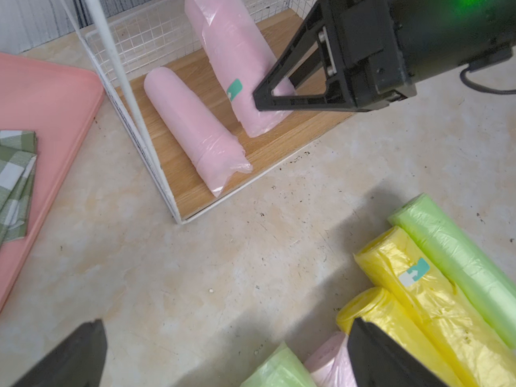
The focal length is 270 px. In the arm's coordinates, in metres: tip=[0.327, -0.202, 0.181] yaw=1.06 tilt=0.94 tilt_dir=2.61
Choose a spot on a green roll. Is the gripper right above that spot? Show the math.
Green roll: pixel (511, 313)
Spot straight below the gripper: (216, 326)
Gap right in the picture ≈ 0.233 m
Gap up in the picture ≈ 0.007 m
Picture right, in the arm's axes = (cos(yaw), sin(yaw)) = (cos(1.06), sin(1.06)) = (0.489, 0.872)
Picture up, in the arm's axes = (-sin(yaw), cos(yaw)) = (-0.872, 0.489)
Move = gap right × picture right + gap up × picture up = 0.233 × (0.489, 0.872) + 0.007 × (-0.872, 0.489) = (0.108, 0.207) m
New position = tip + move = (0.327, -0.202) + (0.108, 0.207) = (0.435, 0.005) m
Distance to move = √(0.108² + 0.207²) = 0.233 m
Lined up (within 0.02 m)? 0.233 ≥ 0.02, so no
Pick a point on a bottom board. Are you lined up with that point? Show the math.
Bottom board: pixel (305, 126)
Spot straight below the gripper: (216, 326)
Gap right in the picture ≈ 0.106 m
Gap up in the picture ≈ 0.196 m
Picture right, in the arm's axes = (cos(yaw), sin(yaw)) = (cos(1.06), sin(1.06)) = (0.489, 0.872)
Picture up, in the arm's axes = (-sin(yaw), cos(yaw)) = (-0.872, 0.489)
Move = gap right × picture right + gap up × picture up = 0.106 × (0.489, 0.872) + 0.196 × (-0.872, 0.489) = (-0.119, 0.188) m
New position = tip + move = (0.327, -0.202) + (-0.119, 0.188) = (0.208, -0.014) m
Distance to move = √((-0.119)² + 0.188²) = 0.222 m
Lined up (within 0.02 m)? 0.222 ≥ 0.02, so no
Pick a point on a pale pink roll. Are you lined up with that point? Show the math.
Pale pink roll: pixel (240, 55)
Spot straight below the gripper: (216, 326)
Gap right in the picture ≈ 0.019 m
Gap up in the picture ≈ 0.177 m
Picture right, in the arm's axes = (cos(yaw), sin(yaw)) = (cos(1.06), sin(1.06)) = (0.489, 0.872)
Picture up, in the arm's axes = (-sin(yaw), cos(yaw)) = (-0.872, 0.489)
Move = gap right × picture right + gap up × picture up = 0.019 × (0.489, 0.872) + 0.177 × (-0.872, 0.489) = (-0.145, 0.103) m
New position = tip + move = (0.327, -0.202) + (-0.145, 0.103) = (0.182, -0.099) m
Distance to move = √((-0.145)² + 0.103²) = 0.178 m
Lined up (within 0.02 m)? 0.178 ≥ 0.02, so no
